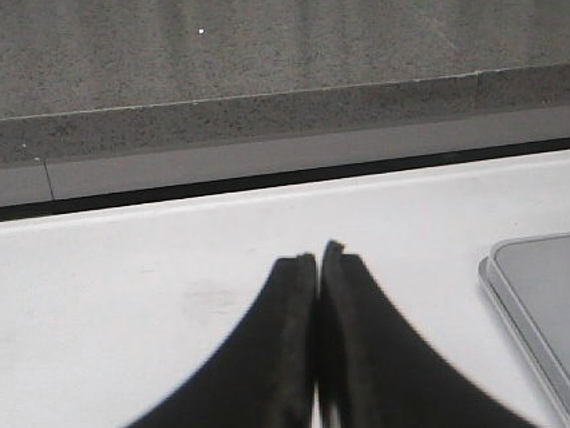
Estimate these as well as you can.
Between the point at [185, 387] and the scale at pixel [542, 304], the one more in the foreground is the point at [185, 387].
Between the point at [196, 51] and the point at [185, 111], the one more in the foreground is the point at [185, 111].
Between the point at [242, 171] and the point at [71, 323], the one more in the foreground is the point at [71, 323].
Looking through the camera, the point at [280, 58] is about 60 cm away.
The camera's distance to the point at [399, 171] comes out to 61 cm.
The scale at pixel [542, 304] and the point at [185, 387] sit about 38 cm from each other.
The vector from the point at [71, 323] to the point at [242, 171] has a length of 19 cm.
